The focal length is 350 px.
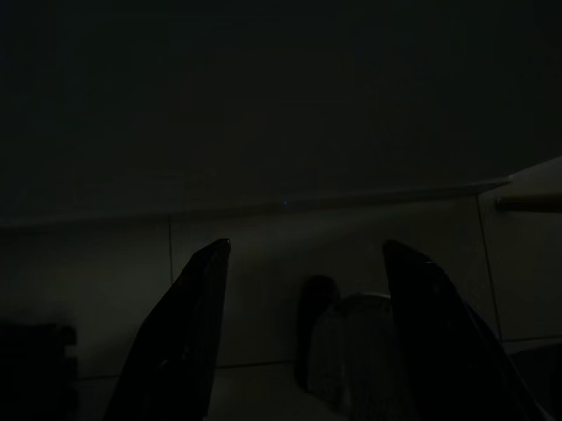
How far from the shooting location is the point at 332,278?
2.013 ft

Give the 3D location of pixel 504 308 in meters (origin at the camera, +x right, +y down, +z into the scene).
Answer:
(0.399, 0.172, 0.618)

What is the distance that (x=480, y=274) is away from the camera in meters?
0.623

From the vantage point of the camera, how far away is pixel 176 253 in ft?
2.030

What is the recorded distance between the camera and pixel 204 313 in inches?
3.17

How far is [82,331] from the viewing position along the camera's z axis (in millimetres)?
599

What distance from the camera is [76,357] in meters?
0.591

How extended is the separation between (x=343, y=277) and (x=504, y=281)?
29.2cm

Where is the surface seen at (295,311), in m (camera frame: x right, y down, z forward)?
(0.025, 0.173, 0.606)

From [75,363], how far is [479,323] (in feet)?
2.264

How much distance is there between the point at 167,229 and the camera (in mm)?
624

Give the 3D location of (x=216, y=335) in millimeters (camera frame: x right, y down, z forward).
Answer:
(-17, 33, 92)

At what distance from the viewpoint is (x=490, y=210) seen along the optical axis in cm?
63.7

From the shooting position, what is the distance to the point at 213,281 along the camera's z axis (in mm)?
90
